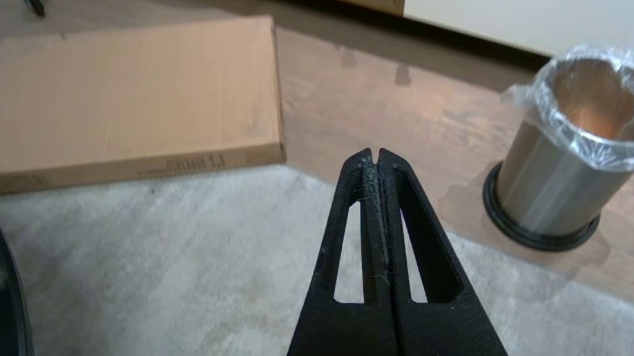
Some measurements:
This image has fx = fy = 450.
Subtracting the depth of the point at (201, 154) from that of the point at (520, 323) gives -18.8 centimeters.
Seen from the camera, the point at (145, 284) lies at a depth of 86.4 centimeters.
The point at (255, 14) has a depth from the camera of 137.1 centimeters.
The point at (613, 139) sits 76.2 centimeters from the camera.
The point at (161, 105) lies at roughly 104.3 centimeters from the camera.
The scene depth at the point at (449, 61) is 120.0 centimeters.
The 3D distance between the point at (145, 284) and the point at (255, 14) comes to 87.2 centimeters.
